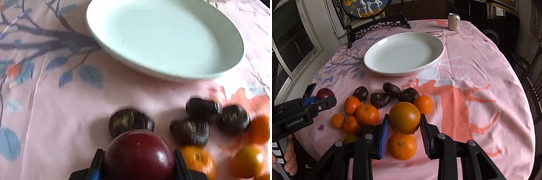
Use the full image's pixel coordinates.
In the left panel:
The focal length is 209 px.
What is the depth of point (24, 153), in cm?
18.5
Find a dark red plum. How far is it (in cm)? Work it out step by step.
Location: (139, 162)
Opposite edges: (103, 164), (174, 164)
Apparent span = 174 - 103 = 71 px
Physical span ≈ 3.6 cm
Depth = focal length × physical span / apparent span = 209 × 3.6 / 71 = 10.6 cm
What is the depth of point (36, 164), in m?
0.181
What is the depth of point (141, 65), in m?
0.230
